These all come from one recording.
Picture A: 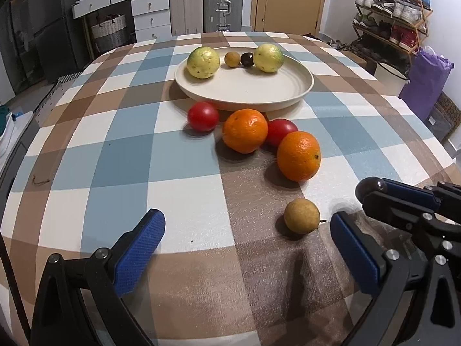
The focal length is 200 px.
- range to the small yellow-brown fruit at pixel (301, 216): 12.7 cm
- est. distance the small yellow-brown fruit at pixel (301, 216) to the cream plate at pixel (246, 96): 17.7 cm
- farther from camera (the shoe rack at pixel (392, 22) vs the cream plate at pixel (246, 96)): the shoe rack
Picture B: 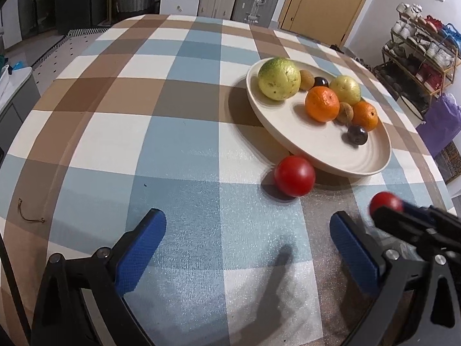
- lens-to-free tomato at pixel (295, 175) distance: 13.9 cm
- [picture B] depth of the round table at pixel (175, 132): 16.6 cm
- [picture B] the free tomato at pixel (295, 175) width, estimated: 3.1 cm
